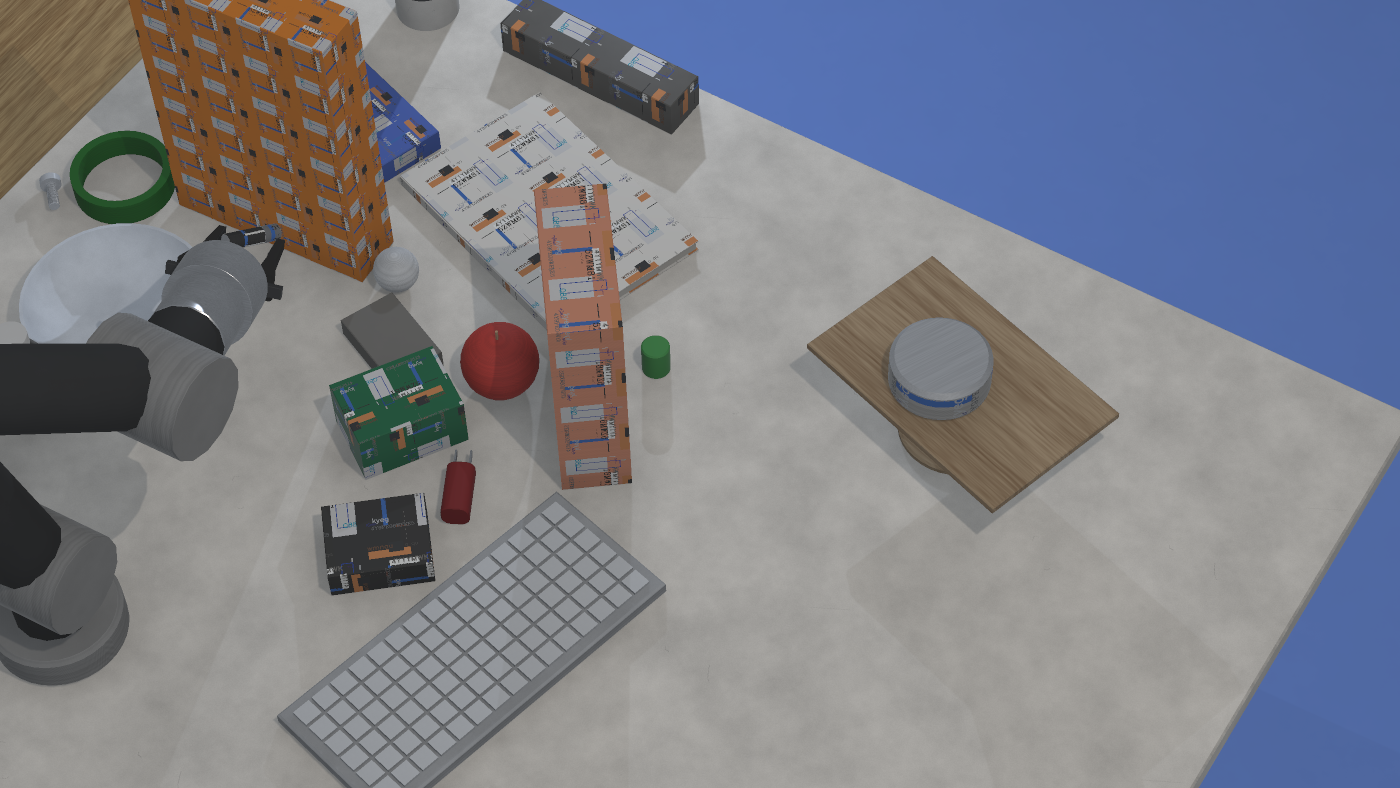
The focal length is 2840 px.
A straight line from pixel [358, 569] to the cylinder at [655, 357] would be 1 foot long.
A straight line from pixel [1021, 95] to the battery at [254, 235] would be 5 feet long.
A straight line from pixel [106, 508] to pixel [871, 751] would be 2 feet long.
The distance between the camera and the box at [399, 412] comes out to 8 feet.
